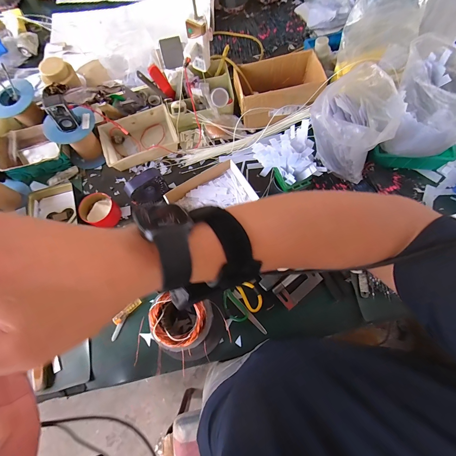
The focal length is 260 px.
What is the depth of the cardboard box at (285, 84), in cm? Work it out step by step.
Endpoints: (236, 98), (326, 76)
True size ≈ 31.8 cm
Apparent size = √((326 − 236)² + (98 − 76)²) = 93 px
Depth = focal length × true size ÷ apparent size = 260 × 31.8 ÷ 93 = 88.9 cm
